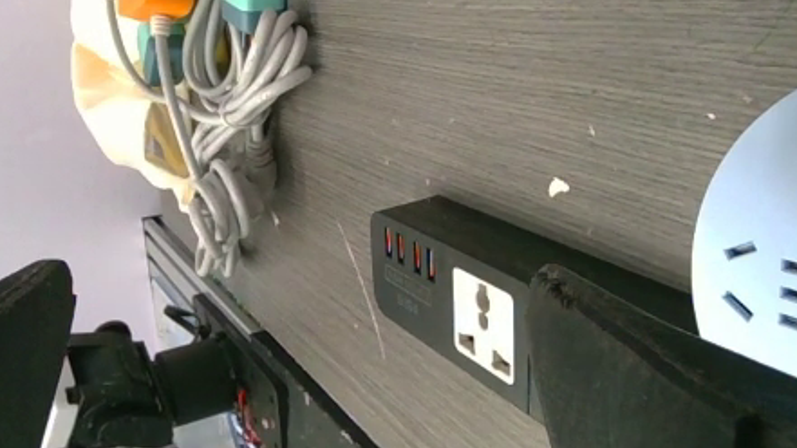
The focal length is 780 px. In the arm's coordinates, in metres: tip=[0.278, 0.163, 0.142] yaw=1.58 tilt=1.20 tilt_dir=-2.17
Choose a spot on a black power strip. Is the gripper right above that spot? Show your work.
Black power strip: at (459, 262)
Going straight down, the gripper lands at: (751, 184)
Error right in the image ≈ -0.084 m
Error up in the image ≈ -0.050 m
Image right, in the arm's axes = (cos(yaw), sin(yaw)) = (cos(1.58), sin(1.58)) = (-0.009, 1.000)
Image up, in the arm's axes = (-sin(yaw), cos(yaw)) = (-1.000, -0.009)
Move = error right × image right + error up × image up = -0.084 × (-0.009, 1.000) + (-0.050) × (-1.000, -0.009) = (0.051, -0.084) m
Goal = tip + move = (0.278, 0.163) + (0.051, -0.084) = (0.329, 0.079) m
Length of the move = √(0.051² + (-0.084)²) = 0.098 m
Lined up (within 0.02 m)? 0.098 ≥ 0.02, so no
